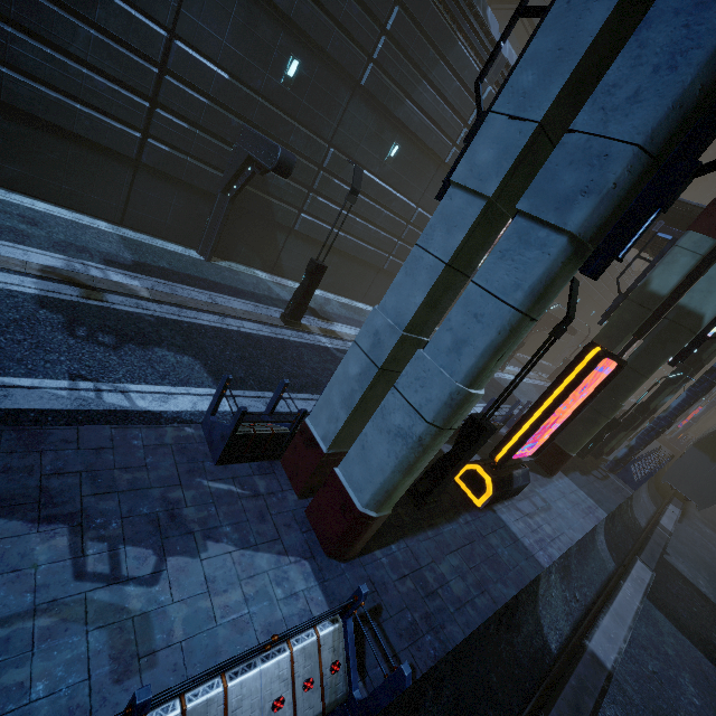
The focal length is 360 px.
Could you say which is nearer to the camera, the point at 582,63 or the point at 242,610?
the point at 582,63

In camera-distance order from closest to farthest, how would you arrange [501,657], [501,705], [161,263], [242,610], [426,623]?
[242,610] → [426,623] → [501,705] → [501,657] → [161,263]

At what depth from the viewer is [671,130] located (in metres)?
3.35

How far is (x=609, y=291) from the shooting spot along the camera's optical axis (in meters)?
39.5

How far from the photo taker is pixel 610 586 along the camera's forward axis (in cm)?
1104

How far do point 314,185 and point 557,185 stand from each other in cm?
1312

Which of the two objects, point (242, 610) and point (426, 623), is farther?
point (426, 623)

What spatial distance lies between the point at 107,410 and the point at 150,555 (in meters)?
2.70

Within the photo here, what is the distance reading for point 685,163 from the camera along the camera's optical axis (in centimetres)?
337

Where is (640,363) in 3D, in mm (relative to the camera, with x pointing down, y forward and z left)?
(166, 11781, -9296)

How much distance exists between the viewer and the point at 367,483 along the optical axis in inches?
209

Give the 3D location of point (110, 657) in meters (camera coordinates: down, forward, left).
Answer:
(3.02, 3.62, 2.50)

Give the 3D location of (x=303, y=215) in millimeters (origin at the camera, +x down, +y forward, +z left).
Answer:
(-6235, 15648, 2372)

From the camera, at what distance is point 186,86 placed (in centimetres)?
1124

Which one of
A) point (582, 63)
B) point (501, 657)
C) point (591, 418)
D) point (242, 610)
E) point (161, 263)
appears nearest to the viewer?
point (582, 63)

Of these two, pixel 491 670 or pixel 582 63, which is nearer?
pixel 582 63

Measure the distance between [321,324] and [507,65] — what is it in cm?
1537

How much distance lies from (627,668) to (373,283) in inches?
696

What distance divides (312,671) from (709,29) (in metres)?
7.26

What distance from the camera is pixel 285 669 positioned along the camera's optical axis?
3709 mm

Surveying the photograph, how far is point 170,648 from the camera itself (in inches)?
154

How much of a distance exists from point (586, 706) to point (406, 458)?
20.1ft

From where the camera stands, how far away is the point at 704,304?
10.8 m
